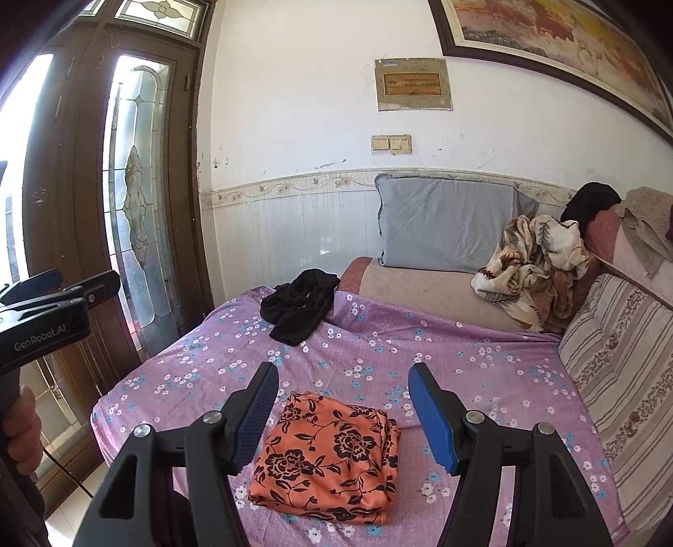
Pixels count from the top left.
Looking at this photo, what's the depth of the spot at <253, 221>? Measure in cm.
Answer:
126.6 cm
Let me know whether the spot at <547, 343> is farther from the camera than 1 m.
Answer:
no
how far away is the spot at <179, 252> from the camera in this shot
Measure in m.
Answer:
1.164 m
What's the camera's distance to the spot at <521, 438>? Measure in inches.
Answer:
2.5 in
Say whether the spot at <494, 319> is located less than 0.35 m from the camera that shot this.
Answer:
no
